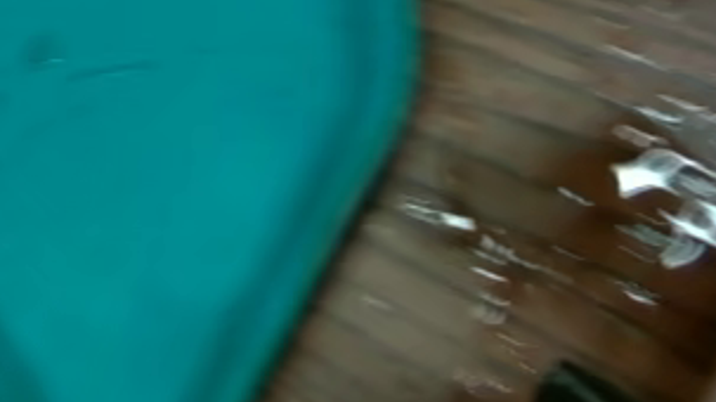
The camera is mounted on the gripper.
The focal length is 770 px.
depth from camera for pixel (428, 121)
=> 15.7 centimetres
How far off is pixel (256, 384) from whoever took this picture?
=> 16.2 centimetres
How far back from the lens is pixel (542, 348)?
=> 15.3 centimetres
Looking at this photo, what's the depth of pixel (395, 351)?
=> 15.8 centimetres
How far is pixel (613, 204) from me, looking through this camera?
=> 15.1 centimetres
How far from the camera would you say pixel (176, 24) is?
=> 16.5 centimetres
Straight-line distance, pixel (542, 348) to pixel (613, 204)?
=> 2.9 centimetres
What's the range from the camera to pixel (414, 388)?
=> 15.7 centimetres
